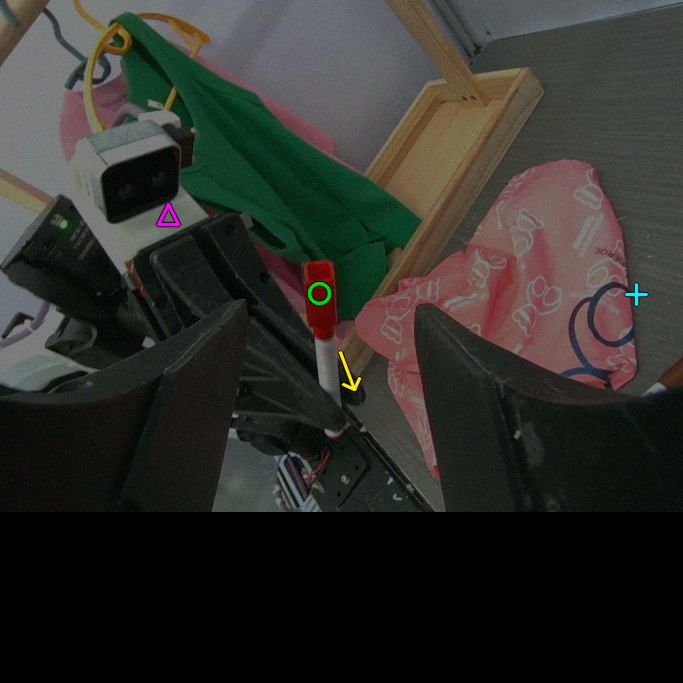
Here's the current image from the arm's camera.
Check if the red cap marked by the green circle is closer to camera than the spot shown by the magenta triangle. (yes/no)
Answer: Yes.
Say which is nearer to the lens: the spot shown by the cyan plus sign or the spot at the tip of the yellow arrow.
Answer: spot at the tip of the yellow arrow
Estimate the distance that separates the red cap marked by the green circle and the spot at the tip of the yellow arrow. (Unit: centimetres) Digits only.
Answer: 6.5
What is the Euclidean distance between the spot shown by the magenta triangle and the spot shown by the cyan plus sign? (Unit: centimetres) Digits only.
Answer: 43.4
